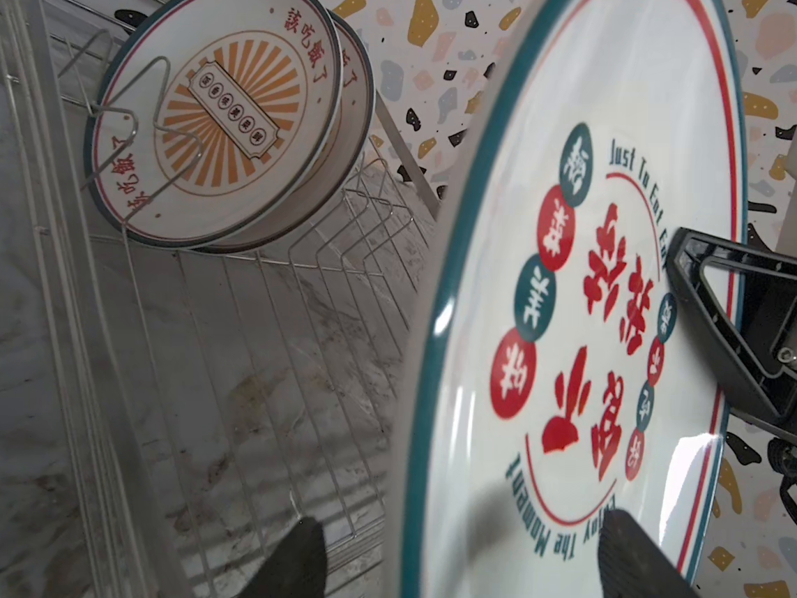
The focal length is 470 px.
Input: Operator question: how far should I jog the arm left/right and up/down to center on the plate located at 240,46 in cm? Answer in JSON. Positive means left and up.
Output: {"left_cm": 13.8, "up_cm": 7.3}
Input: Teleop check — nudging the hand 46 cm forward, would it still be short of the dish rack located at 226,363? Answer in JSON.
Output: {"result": false}
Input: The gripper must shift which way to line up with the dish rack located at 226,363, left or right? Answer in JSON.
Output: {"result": "left"}
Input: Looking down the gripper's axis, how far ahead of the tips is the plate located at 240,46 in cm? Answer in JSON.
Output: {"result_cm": 25.8}
